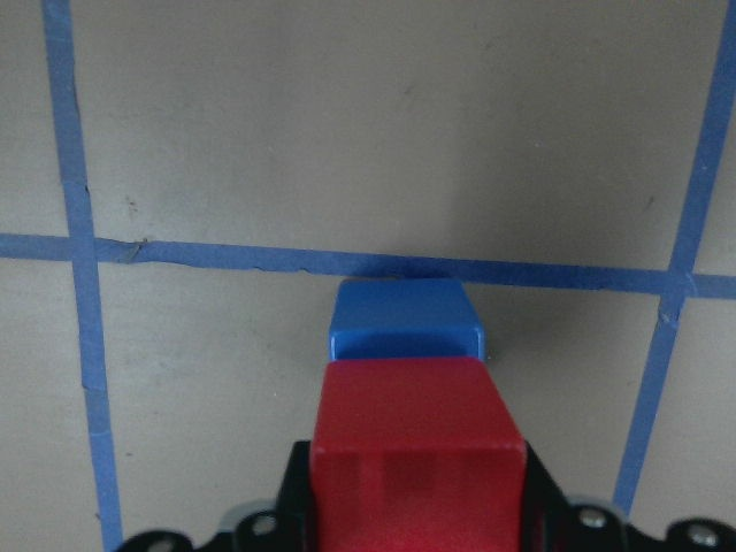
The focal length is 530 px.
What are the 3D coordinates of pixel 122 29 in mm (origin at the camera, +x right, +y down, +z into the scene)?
(-87, -87, 187)

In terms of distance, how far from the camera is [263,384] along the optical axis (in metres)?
0.229

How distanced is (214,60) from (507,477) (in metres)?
0.165

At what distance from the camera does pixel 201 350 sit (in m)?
0.224

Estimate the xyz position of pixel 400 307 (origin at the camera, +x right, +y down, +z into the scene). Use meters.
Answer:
(0.011, 0.011, 0.185)

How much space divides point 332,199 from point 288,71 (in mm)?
48

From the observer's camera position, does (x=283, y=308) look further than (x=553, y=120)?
Yes

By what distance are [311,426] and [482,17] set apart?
176mm

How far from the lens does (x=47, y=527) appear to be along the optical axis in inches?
9.97

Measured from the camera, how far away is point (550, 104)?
0.194 m

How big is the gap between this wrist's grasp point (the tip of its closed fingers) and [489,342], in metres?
0.079

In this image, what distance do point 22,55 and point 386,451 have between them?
187 mm

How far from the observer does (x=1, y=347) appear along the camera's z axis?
224mm

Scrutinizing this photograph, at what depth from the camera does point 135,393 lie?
23.1 cm

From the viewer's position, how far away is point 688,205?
20.5 cm

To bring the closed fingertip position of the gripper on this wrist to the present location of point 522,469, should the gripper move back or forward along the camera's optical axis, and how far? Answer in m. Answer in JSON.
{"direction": "back", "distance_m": 0.035}

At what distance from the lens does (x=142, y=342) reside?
0.733ft

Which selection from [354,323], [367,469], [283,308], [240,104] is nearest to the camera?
[367,469]

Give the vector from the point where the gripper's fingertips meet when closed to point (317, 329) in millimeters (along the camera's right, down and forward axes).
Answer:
(-33, -36, 61)

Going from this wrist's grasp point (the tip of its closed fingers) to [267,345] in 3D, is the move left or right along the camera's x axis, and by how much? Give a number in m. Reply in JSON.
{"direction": "left", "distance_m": 0.055}

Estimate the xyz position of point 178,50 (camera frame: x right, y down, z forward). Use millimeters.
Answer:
(-68, -80, 189)

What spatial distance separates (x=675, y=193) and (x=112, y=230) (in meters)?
0.218

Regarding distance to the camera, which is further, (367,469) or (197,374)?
(197,374)

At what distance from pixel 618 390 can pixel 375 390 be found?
0.136 m

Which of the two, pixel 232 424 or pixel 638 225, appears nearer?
pixel 638 225

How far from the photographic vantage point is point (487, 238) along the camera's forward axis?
0.686 ft

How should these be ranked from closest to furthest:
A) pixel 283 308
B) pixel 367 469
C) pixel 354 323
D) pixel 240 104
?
1. pixel 367 469
2. pixel 354 323
3. pixel 240 104
4. pixel 283 308
